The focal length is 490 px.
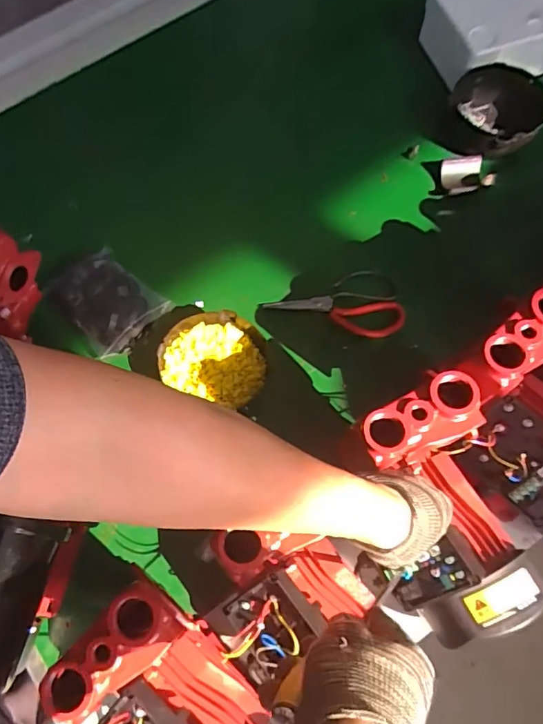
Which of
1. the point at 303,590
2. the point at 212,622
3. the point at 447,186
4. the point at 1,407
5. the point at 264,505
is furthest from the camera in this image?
the point at 447,186

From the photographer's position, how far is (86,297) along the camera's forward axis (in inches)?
27.00

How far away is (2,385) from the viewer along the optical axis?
0.212 meters

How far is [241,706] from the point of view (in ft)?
1.377

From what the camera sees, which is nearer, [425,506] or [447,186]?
[425,506]

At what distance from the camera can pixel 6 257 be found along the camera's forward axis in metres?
0.515

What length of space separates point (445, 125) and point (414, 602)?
0.688 meters

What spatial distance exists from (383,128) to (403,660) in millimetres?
1058

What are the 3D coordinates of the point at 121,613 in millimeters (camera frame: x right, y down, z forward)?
(-135, 226, 392)

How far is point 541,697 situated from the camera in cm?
110.7

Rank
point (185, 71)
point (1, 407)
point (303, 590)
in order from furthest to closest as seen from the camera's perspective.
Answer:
point (185, 71) > point (303, 590) > point (1, 407)

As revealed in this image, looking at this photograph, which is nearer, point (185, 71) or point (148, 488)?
point (148, 488)

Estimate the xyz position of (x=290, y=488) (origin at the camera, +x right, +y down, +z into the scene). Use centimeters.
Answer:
(1.0, 8.5, 31.0)

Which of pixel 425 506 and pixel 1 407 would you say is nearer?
pixel 1 407

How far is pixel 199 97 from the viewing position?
1056mm

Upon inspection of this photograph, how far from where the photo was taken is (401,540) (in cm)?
37.5

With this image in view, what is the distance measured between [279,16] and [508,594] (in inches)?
39.49

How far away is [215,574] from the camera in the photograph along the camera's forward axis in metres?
0.551

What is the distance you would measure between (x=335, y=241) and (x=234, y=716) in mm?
632

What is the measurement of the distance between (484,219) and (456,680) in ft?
3.203

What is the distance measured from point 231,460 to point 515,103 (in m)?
0.828

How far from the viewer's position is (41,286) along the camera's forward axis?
27.47 inches

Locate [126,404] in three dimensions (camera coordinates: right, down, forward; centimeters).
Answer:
(-7.7, 2.4, 24.5)
